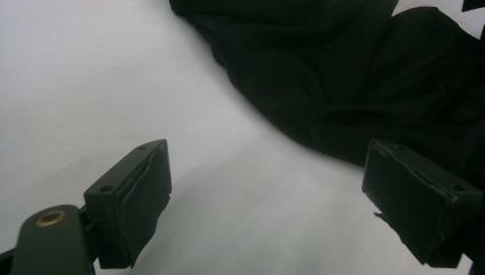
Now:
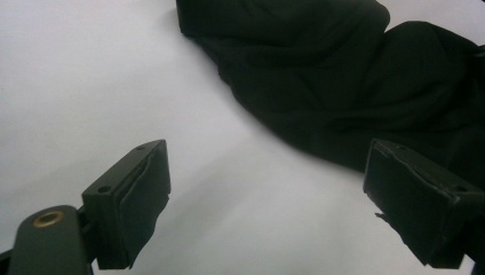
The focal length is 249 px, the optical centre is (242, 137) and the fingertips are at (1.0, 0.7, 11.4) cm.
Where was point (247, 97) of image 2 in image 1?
[244, 81]
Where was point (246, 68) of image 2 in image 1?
[243, 48]
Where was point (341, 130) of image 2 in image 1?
[343, 120]
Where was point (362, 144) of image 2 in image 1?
[365, 139]
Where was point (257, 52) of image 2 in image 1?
[255, 31]
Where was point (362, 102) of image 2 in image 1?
[366, 89]
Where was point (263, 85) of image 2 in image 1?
[262, 68]
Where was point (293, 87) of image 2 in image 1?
[294, 71]
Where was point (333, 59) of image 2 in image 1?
[337, 40]
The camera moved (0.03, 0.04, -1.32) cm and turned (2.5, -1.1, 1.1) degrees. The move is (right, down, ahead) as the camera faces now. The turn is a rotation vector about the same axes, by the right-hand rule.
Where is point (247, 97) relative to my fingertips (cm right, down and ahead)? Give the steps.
Match in image 1: (244, 81)
Lens distortion: small
Without the rotation = (244, 81) rotated by (-2.5, 1.1, -1.1) degrees = (248, 92)
Shift in y = 92 − 97 = -5 px, too small to triangulate
Estimated depth ≈ 17.4 cm
Right of the camera = (x − centre x) × depth ÷ focal length = (247 − 242) × 17.4 ÷ 249 = 0.3 cm
Down from the camera = (y − centre y) × depth ÷ focal length = (97 − 137) × 17.4 ÷ 249 = -2.8 cm
Offset = (right, down, depth) − fingertips = (0.3, -2.8, 17.4) − (1.0, 0.7, 11.4) = (-0.7, -3.5, 6.0) cm
Between the fingers? no
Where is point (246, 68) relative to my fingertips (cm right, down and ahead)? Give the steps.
Match in image 1: (243, 48)
Lens distortion: small
Without the rotation = (243, 48) rotated by (-2.5, 1.1, -1.1) degrees = (246, 60)
Shift in y = 60 − 68 = -8 px, too small to triangulate
Estimated depth ≈ 17.8 cm
Right of the camera = (x − centre x) × depth ÷ focal length = (246 − 242) × 17.8 ÷ 249 = 0.3 cm
Down from the camera = (y − centre y) × depth ÷ focal length = (68 − 137) × 17.8 ÷ 249 = -4.9 cm
Offset = (right, down, depth) − fingertips = (0.3, -4.9, 17.8) − (1.0, 0.7, 11.4) = (-0.7, -5.6, 6.4) cm
Between the fingers? no
